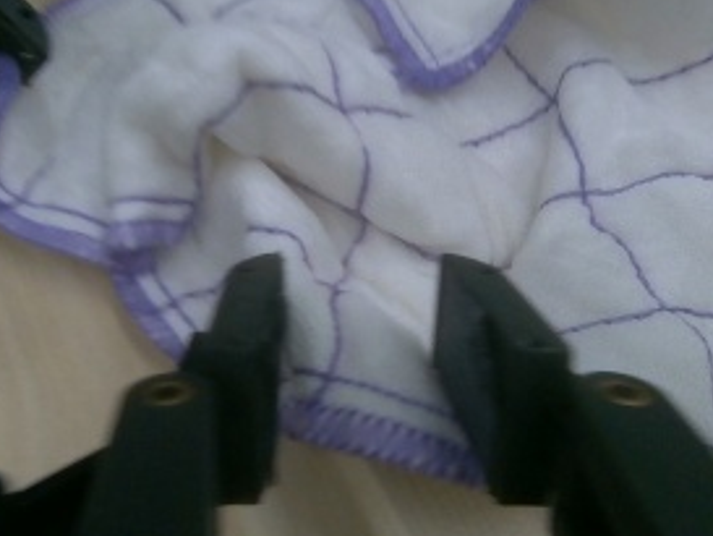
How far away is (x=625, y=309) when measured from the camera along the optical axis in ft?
0.465

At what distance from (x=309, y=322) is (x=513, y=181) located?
0.094 m

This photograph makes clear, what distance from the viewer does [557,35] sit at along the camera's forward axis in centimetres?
18.4

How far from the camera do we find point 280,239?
0.408 ft

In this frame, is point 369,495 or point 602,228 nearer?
point 369,495

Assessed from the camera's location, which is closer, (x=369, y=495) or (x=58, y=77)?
(x=369, y=495)

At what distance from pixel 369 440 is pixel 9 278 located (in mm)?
109

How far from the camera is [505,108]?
0.179m

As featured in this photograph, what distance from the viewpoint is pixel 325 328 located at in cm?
10.6

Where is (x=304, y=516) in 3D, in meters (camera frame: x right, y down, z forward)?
(-0.012, 0.057, 0.129)

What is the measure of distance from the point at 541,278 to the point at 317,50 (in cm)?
8.7

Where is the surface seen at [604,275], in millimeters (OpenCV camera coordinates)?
(62, 2, 147)

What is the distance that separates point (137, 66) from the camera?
15.3 cm

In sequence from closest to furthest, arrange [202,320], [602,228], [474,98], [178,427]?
[178,427]
[202,320]
[602,228]
[474,98]

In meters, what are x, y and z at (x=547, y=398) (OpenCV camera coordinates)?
(0.024, 0.017, 0.076)

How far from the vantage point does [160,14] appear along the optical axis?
0.176 metres

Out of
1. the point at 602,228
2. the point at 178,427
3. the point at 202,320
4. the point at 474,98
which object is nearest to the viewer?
the point at 178,427

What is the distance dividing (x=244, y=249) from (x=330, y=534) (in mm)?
67

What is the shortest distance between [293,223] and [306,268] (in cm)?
1.4

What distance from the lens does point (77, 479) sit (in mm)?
62

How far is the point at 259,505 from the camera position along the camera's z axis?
12.9 centimetres

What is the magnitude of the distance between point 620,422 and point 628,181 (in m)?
0.117

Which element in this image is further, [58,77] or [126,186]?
[58,77]
